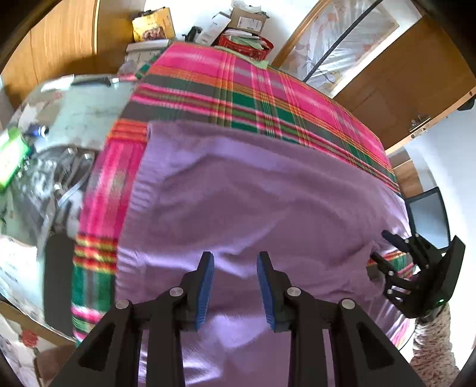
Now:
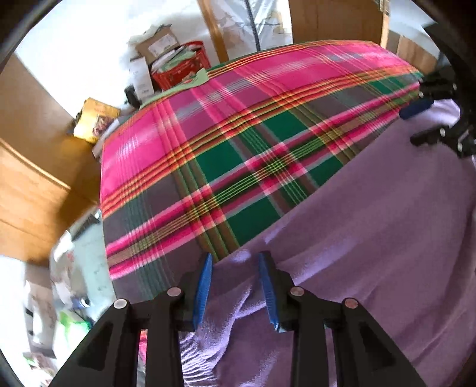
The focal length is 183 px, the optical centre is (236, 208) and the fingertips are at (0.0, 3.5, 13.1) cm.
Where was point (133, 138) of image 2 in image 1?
[201, 56]
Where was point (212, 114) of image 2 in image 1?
[253, 84]
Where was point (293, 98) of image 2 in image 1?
[299, 112]
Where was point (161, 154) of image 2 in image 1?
[214, 75]
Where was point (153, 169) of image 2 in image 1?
[204, 77]
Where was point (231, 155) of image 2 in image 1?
[251, 104]
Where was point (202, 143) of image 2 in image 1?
[240, 89]
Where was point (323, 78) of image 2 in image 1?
[323, 119]
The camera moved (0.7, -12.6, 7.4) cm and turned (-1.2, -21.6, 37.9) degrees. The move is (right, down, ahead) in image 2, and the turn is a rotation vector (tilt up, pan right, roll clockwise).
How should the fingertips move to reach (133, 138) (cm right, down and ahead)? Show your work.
Same point in image 1: (201, 56)
Lens distortion: too large to triangulate
Depth ≈ 21.7 cm
Right of the camera ≈ -14.7 cm
Down from the camera ≈ -10.0 cm
Offset = (right, down, depth) - fingertips = (-14.7, -10.0, 21.7) - (0.0, 3.5, 13.1) = (-14.7, -13.5, 8.6) cm
Between the fingers? no
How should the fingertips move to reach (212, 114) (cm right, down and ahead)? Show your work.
Same point in image 1: (253, 84)
Lens distortion: too large to triangulate
Depth ≈ 19.5 cm
Right of the camera ≈ -2.8 cm
Down from the camera ≈ -11.2 cm
Offset = (right, down, depth) - fingertips = (-2.8, -11.2, 19.5) - (0.0, 3.5, 13.1) = (-2.8, -14.7, 6.4) cm
Between the fingers? no
